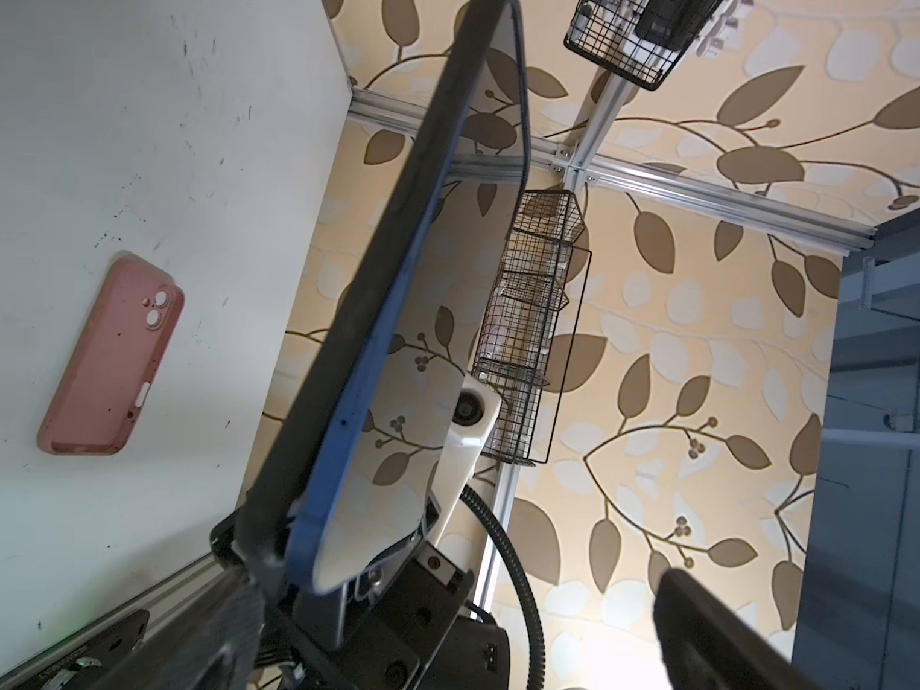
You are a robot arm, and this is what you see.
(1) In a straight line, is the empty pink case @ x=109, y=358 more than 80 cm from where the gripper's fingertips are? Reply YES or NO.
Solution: NO
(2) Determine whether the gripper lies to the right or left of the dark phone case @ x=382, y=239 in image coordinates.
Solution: right
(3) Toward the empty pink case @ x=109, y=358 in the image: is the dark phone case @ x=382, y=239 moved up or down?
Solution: down
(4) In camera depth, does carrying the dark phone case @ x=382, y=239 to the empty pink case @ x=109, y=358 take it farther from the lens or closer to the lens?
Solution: farther
